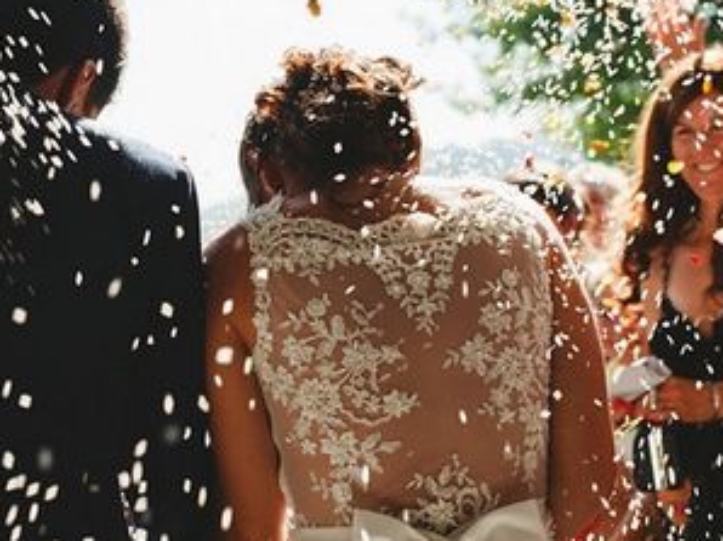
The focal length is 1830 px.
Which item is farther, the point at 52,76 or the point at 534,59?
the point at 534,59

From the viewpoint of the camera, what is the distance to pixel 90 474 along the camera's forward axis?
8.46ft

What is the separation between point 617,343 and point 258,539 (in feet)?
7.24

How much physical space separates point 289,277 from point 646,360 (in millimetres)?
1508

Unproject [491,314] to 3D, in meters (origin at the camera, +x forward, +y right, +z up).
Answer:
(3.11, 0.22, -0.07)

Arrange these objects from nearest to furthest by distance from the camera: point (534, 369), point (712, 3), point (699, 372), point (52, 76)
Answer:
point (52, 76) < point (534, 369) < point (699, 372) < point (712, 3)

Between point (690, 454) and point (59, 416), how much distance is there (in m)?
2.17

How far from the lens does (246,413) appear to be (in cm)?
311

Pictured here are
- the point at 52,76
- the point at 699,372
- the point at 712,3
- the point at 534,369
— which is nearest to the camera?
the point at 52,76

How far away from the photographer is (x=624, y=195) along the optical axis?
4.61 m

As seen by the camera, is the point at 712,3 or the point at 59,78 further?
the point at 712,3

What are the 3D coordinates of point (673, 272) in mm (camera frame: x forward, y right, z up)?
(4462, 753, -5)

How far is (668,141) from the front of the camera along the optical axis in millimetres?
4437

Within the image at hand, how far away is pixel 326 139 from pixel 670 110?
1541 millimetres

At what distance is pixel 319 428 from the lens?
3.09m

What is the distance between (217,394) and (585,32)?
1586cm

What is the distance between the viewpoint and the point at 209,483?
10.1 feet

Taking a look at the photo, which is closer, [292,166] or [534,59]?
[292,166]

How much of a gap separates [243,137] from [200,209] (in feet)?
3.26

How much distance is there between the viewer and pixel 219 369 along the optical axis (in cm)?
311

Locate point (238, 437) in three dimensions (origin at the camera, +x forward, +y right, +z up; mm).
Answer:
(3107, -207, -283)

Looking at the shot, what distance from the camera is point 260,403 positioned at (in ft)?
10.3

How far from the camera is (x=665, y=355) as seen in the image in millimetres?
4439
